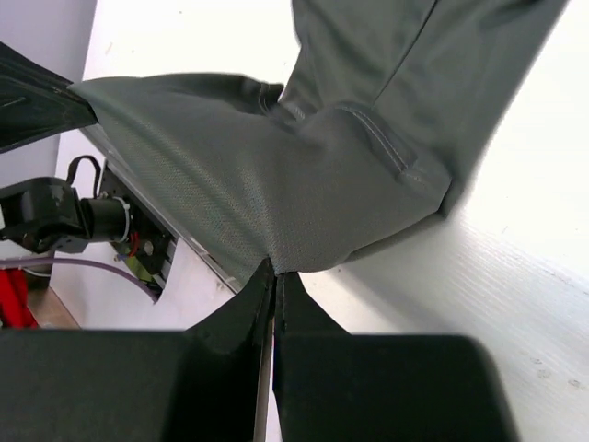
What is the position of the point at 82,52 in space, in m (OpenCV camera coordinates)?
(-0.376, -0.307, 0.630)

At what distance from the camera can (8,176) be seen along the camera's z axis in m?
0.658

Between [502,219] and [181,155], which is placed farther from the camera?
[502,219]

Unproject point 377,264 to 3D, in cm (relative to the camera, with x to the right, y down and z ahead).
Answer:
(6.6, 3.0, 28.8)

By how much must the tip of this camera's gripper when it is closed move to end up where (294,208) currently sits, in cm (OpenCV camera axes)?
(0.6, -2.4, 0.3)

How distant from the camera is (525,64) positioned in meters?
0.219

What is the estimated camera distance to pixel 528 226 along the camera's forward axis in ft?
0.726

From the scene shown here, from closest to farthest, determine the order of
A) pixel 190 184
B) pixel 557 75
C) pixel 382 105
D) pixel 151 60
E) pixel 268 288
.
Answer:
pixel 268 288, pixel 190 184, pixel 557 75, pixel 382 105, pixel 151 60

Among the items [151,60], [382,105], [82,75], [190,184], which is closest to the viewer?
[190,184]

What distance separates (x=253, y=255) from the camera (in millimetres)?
150

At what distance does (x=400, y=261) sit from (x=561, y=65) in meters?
0.157

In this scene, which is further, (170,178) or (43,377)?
(170,178)

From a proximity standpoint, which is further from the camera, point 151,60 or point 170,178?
point 151,60

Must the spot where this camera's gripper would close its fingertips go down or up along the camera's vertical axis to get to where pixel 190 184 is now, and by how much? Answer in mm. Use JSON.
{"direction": "up", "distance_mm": 36}

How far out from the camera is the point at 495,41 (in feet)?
0.748

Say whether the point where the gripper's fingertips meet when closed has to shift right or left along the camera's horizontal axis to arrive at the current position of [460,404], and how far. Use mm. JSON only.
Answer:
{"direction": "right", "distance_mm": 20}

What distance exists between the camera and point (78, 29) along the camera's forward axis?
2.003ft

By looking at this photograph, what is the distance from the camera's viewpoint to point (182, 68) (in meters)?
0.444

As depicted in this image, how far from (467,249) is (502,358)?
74 millimetres

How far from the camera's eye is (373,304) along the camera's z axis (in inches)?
11.49

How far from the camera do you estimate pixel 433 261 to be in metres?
0.260

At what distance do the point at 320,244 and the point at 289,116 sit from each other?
0.198m

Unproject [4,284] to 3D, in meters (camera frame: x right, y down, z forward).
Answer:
(-0.586, 0.118, 0.717)

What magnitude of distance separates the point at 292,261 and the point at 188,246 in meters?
0.332

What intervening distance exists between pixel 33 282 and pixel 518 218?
935 millimetres

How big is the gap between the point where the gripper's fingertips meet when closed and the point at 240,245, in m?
0.019

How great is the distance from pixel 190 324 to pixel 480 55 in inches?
15.98
